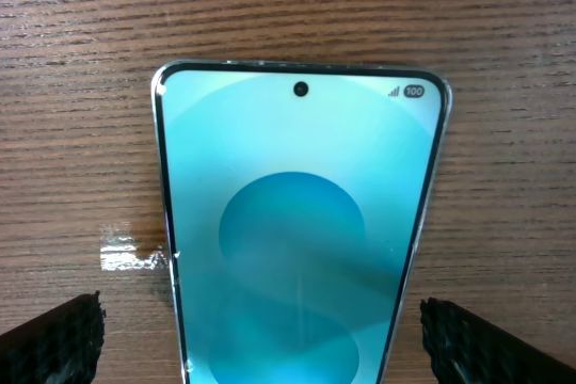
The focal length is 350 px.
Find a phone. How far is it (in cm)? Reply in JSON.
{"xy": [299, 143], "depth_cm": 8.8}
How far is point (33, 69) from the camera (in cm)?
8.8
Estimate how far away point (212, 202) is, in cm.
9.3
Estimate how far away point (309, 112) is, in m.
0.085
